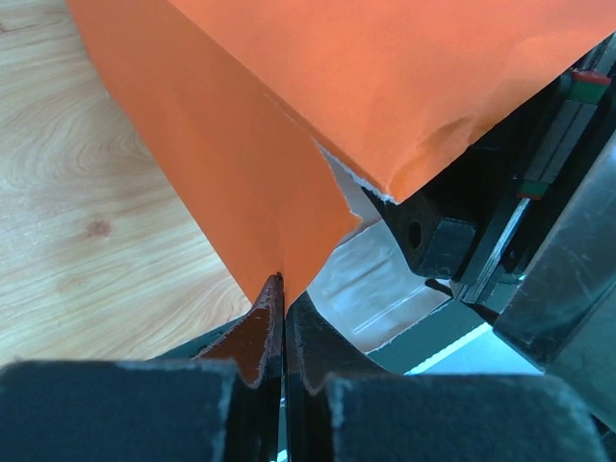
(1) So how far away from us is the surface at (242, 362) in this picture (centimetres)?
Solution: 7.5 cm
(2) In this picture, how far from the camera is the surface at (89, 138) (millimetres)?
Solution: 287 mm
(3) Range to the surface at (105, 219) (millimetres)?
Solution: 301 mm
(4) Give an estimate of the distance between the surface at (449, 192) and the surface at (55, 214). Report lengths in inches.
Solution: 10.8 in
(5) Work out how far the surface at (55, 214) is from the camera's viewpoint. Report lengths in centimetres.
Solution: 28.4 cm
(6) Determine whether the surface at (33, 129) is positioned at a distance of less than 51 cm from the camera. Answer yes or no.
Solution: yes
